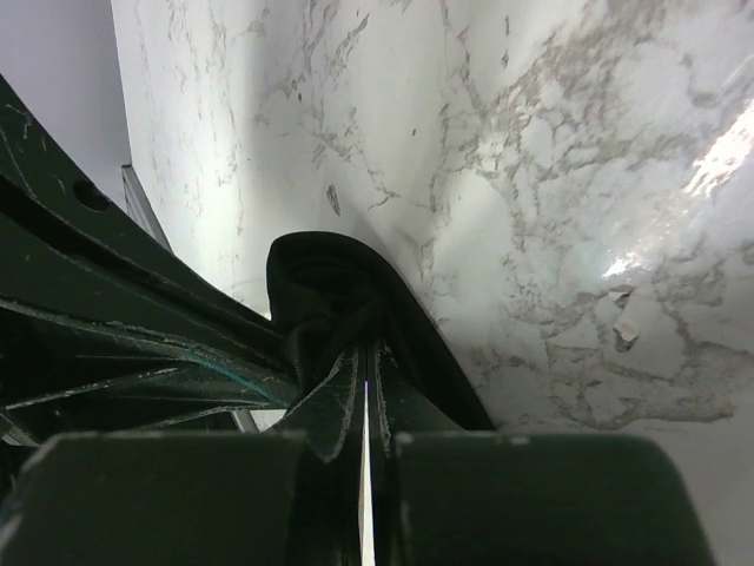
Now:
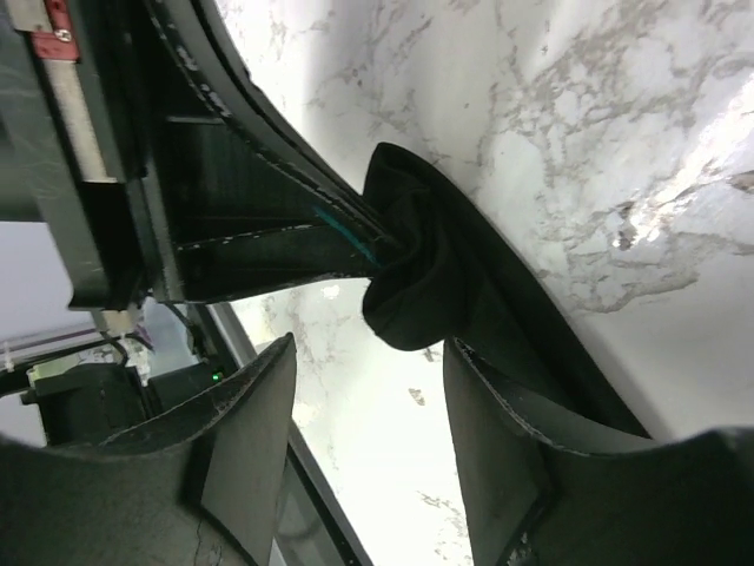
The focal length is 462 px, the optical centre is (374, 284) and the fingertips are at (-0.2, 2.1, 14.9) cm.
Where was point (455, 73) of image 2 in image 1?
[398, 89]
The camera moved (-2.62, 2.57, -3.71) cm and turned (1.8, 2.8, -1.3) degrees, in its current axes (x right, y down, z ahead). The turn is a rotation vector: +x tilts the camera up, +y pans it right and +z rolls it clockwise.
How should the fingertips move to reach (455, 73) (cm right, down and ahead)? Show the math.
In image 1: (398, 89)
Lens distortion: small
Corrected for the turn = (398, 89) rotated by (-1.8, -2.8, 1.3) degrees = (379, 106)
Shift in x = 379 - 455 = -76 px
Pixels from centre = 379 - 374 = 5 px
Depth = (focal length * move right - pixels from centre * move ahead) / shift = (462 * (-2.62) - 5 * (-3.71)) / (-76) = (-1210.44 - (-18.55)) / (-76) = -1191.89 / (-76) = 15.7 cm
Right of the camera = (x - centre x) * depth / focal length = (455 - 374) * 15.7 / 462 = 2.8 cm
Down from the camera = (y - centre y) * depth / focal length = (73 - 284) * 15.7 / 462 = -7.2 cm
Offset = (right, down, depth) - fingertips = (2.8, -7.2, 15.7) - (-0.2, 2.1, 14.9) = (3.0, -9.3, 0.8) cm
Is that point where the fingertips would close? no
